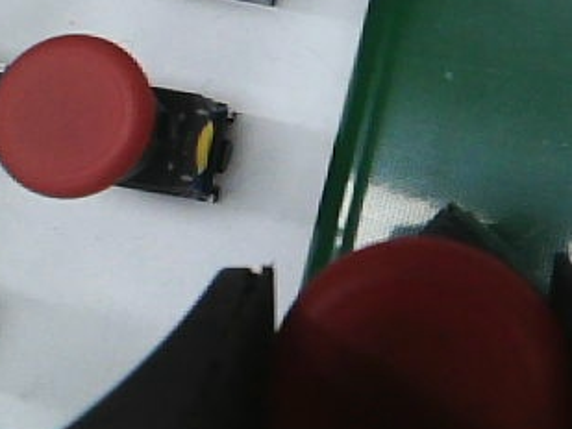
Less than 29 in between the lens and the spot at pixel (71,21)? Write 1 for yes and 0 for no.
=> 1
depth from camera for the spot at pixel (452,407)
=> roughly 11 cm
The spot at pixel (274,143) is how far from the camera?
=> roughly 28 cm
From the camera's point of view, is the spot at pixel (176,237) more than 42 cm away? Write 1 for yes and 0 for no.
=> 0
